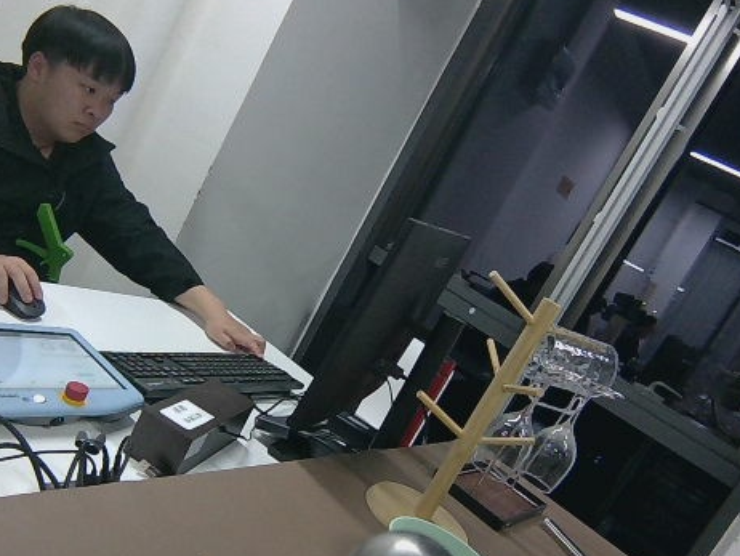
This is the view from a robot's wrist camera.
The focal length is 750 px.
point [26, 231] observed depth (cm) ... 150.1
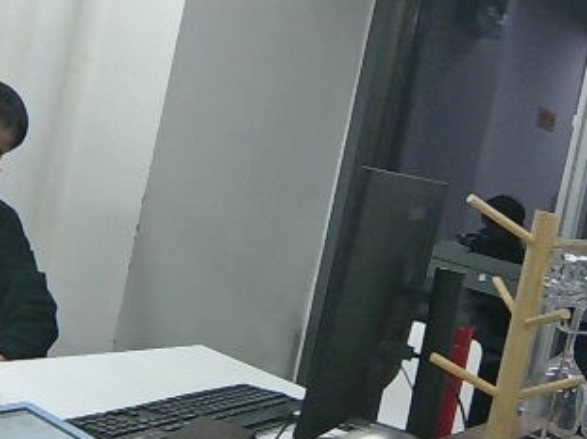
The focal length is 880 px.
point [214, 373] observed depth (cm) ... 167.0
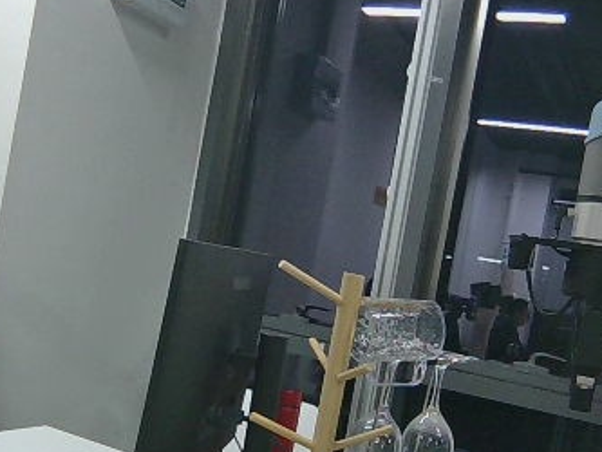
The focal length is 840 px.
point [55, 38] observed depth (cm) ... 245.6
